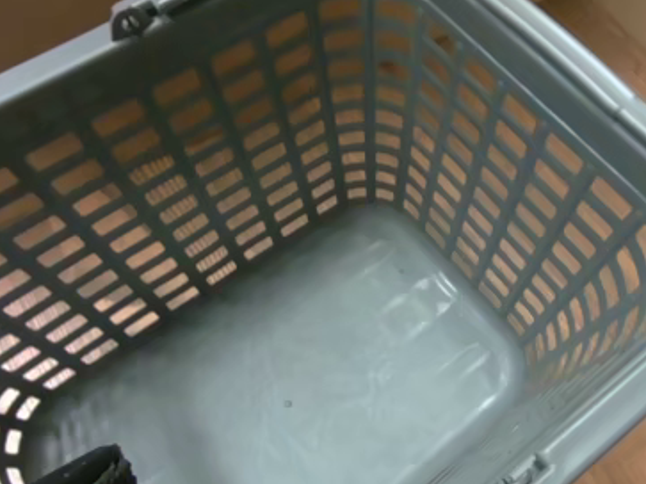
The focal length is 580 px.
**Question:** For this image, is the surface at x=411, y=459 less than 0.2 m away from the camera? Answer yes or no.
**Answer:** No

**Question:** hey which is further back, the surface at x=323, y=445 or the surface at x=38, y=242
**Answer:** surface at x=323, y=445

**Question:** Could you work out the distance between the surface at x=411, y=459 and the surface at x=433, y=290, in metres?
**Answer:** 0.141

**Question:** Need depth of the surface at x=353, y=410 from the camera. [metres]
**Answer:** 0.452

**Question:** How far is the surface at x=38, y=242 away from the surface at x=511, y=333, in metres?
**Answer:** 0.336

